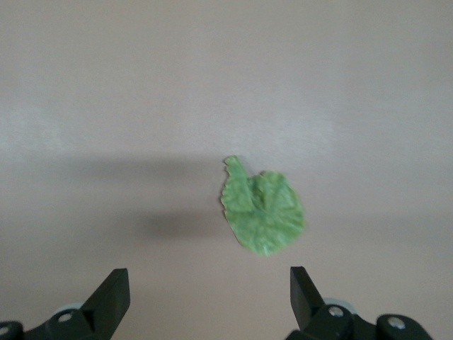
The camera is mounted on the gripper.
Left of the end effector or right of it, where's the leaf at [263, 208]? right
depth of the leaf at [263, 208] 36.7 centimetres
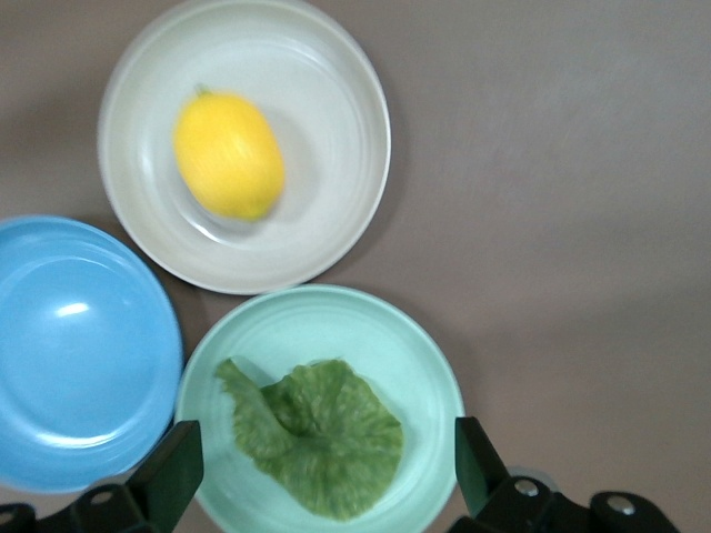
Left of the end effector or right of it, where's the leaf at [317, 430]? left
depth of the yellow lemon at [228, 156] 24.4 centimetres
